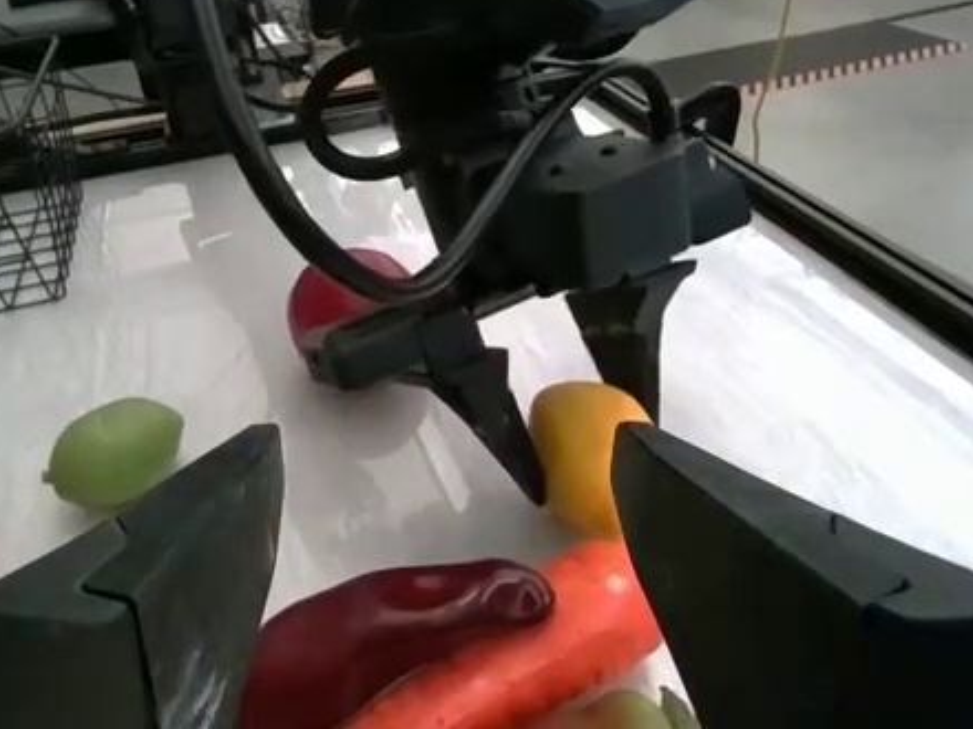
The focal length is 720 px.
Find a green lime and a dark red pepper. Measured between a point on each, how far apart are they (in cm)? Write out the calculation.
Green lime: at (116, 449), depth ~ 30.3 cm
Dark red pepper: at (346, 641), depth ~ 21.2 cm
Difference in the image plane ~ 11.1 cm
Depth difference = 30.3 - 21.2 = 9.1 cm
Total distance = sqrt(difference in the image plane**2 + depth difference**2) = sqrt(11.1**2 + 9.1**2) = 14.4 cm
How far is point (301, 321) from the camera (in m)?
0.360
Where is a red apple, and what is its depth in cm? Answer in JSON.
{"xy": [326, 305], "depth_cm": 35.2}
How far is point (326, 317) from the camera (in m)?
0.352
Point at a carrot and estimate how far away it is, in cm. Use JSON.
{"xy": [489, 688], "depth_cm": 21.7}
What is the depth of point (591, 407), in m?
0.286
